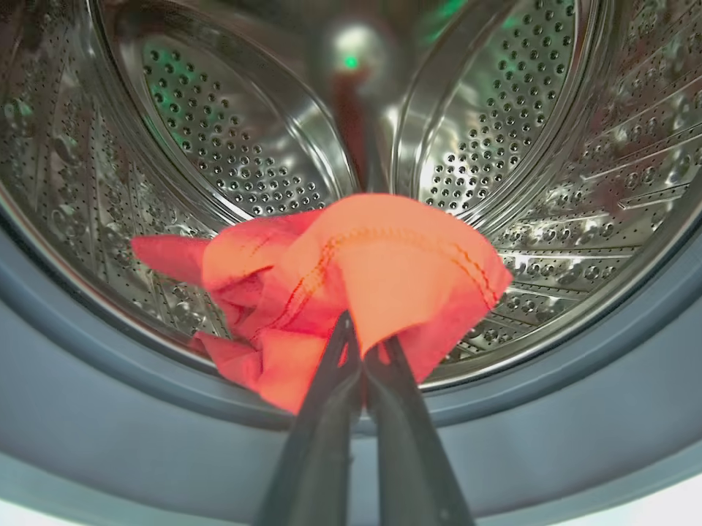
What's the length of the vector from the spot at (697, 321) to the grey door seal seen at (52, 408) in inches? Format: JSON
Answer:
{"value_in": 9.9}
what is distance of the grey door seal seen at (52, 408) to the camera
(Unit: inches) Format: JSON
Answer:
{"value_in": 5.3}
Please report how much more distance separates the camera from the spot at (131, 397) than from the spot at (697, 321). (Unit: inches) Format: JSON
Answer:
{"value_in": 1.2}
Is the spot at (171, 500) more distant from the camera than 10 in? Format: JSON
Answer:
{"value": false}
